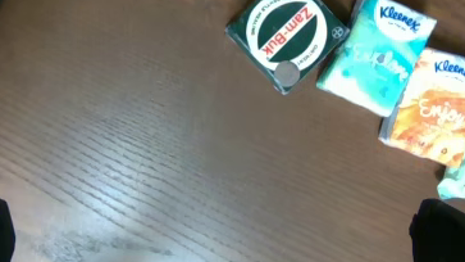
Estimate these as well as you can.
In real life, the teal tissue pack at (365, 76) is about 7.3 cm long.
The teal tissue pack at (365, 76) is approximately 4.9 cm in width.
Measured from the camera, the teal tissue pack at (365, 76) is 28.0 cm away.
